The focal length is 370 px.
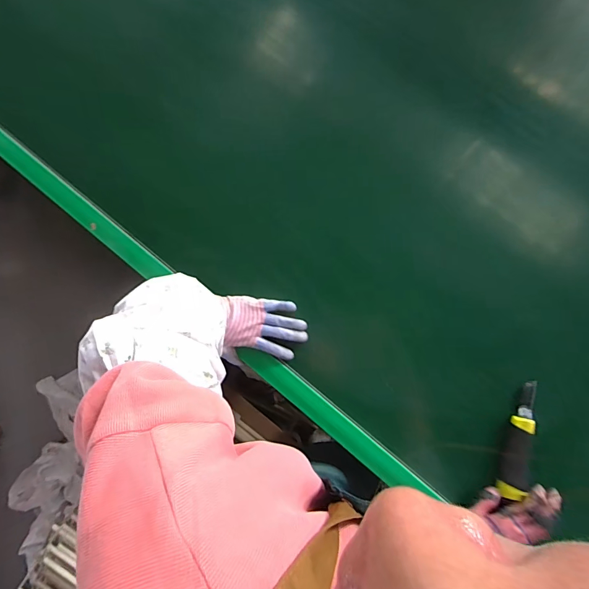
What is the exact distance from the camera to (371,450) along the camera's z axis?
61.5cm

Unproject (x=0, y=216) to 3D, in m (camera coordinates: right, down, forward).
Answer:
(-1.545, -0.409, 1.928)

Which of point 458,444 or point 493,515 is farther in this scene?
point 458,444

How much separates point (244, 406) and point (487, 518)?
0.833m

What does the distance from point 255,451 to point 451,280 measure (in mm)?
435

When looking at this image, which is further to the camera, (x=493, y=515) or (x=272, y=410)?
(x=272, y=410)

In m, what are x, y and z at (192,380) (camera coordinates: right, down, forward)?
(-0.088, 0.074, 0.314)

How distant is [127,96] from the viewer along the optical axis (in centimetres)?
71.2

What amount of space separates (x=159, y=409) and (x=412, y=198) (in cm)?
54.6

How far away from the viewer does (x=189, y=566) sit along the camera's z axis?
0.167 m

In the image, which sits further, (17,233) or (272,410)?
(17,233)

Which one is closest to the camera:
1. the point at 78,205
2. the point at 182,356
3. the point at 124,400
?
the point at 124,400

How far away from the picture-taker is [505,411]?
580mm

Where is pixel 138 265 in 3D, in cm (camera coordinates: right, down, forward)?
(-29.3, -5.4, 68.9)

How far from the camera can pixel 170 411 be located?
254 mm

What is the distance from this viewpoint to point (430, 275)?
620mm

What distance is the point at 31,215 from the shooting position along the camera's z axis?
1998 millimetres

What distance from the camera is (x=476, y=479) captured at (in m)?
0.604

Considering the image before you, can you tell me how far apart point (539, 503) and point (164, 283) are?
0.619 metres

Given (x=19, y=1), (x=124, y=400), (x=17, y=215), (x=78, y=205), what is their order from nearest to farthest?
(x=124, y=400)
(x=78, y=205)
(x=19, y=1)
(x=17, y=215)

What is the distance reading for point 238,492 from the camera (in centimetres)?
23.3

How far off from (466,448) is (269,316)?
0.395 m

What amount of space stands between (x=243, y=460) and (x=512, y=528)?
503mm
